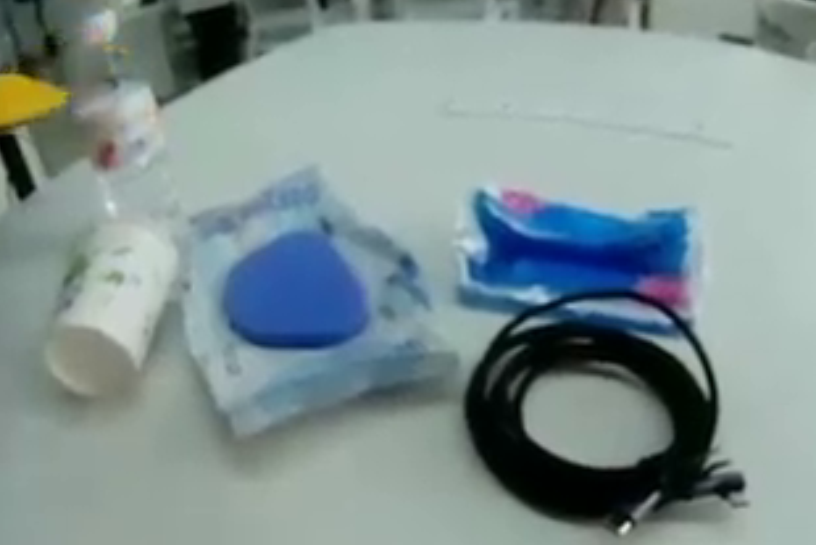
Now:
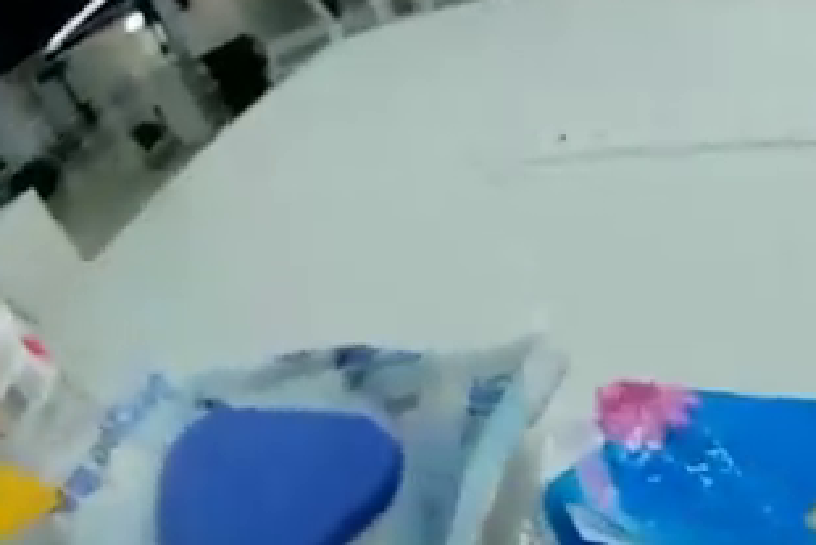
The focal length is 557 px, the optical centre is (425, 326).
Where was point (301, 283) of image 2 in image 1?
[320, 149]
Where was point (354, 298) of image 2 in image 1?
[359, 158]
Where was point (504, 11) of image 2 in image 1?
[480, 30]
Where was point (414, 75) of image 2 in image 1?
[404, 57]
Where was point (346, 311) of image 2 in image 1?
[353, 163]
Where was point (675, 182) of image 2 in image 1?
[568, 136]
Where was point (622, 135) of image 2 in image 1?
[543, 112]
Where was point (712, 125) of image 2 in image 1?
[602, 116]
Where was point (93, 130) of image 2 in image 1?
[53, 62]
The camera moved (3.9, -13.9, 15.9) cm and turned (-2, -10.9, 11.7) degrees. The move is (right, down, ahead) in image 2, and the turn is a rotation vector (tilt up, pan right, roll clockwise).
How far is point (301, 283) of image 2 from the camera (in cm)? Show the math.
Same point in image 1: (320, 149)
Lens distortion: too large to triangulate
Depth ≈ 33.3 cm
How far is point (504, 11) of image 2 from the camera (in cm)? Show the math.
Same point in image 1: (480, 30)
Lens distortion: too large to triangulate
Depth ≈ 68.5 cm
